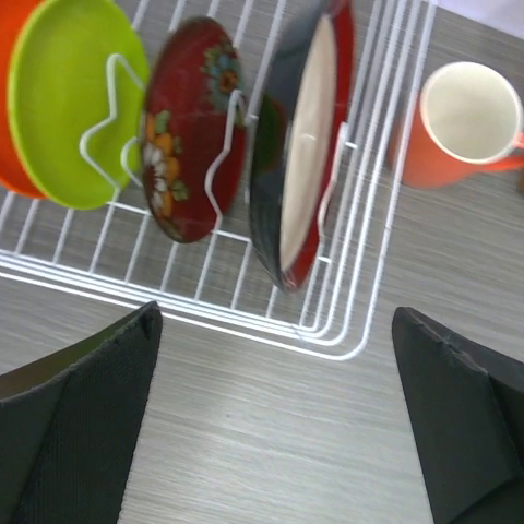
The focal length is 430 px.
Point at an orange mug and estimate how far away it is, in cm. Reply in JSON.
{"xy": [467, 128], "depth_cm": 37.7}
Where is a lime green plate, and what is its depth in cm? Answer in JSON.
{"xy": [69, 37], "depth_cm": 27.7}
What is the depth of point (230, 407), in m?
0.367
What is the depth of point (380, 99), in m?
0.422
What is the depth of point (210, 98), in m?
0.330
